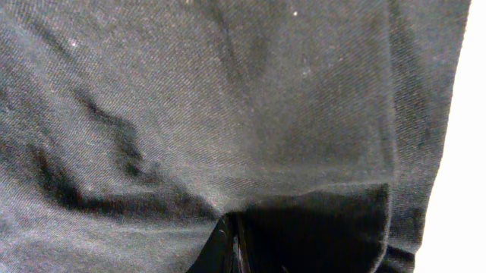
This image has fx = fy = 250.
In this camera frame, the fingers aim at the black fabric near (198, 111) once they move up.
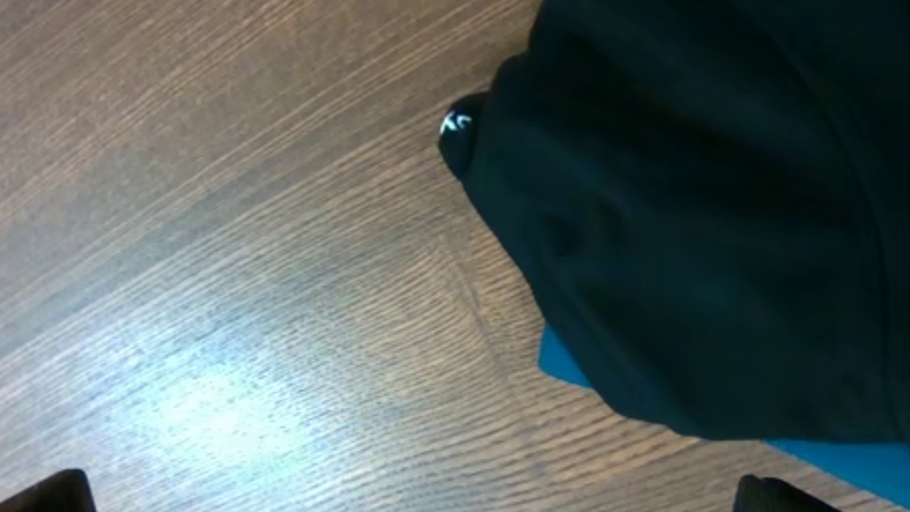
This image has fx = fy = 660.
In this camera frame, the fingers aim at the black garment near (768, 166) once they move up.
